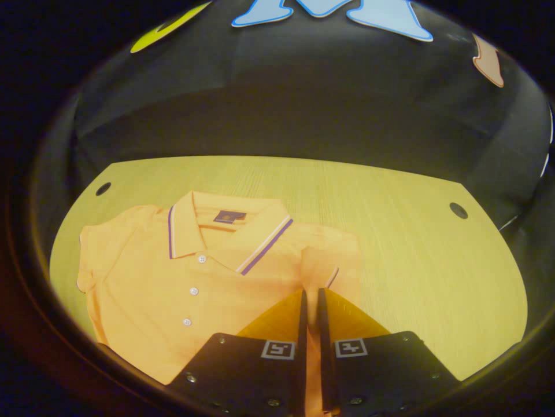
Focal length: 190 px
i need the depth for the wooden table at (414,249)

About 194 mm

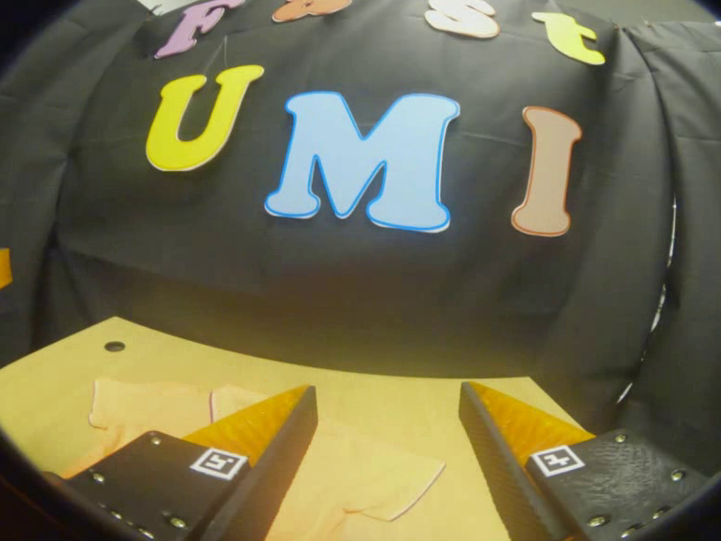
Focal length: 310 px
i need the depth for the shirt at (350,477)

About 305 mm

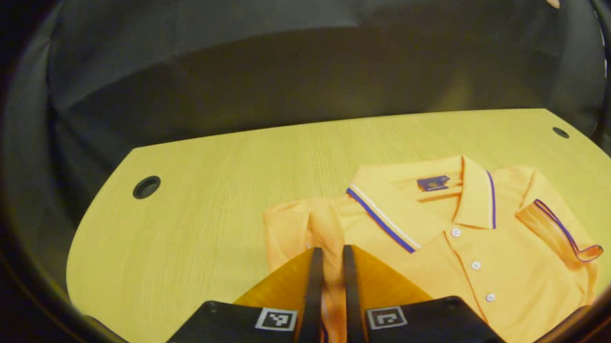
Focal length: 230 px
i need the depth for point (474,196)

About 182 mm

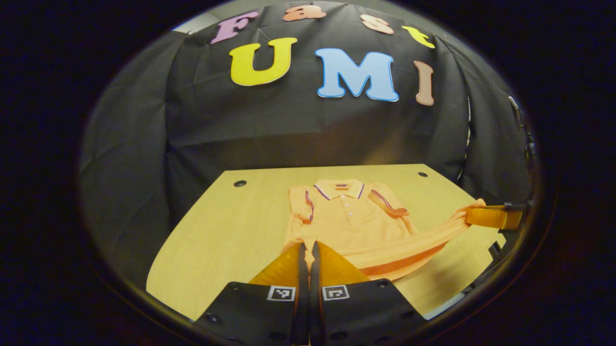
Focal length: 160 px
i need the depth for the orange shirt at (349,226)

About 377 mm

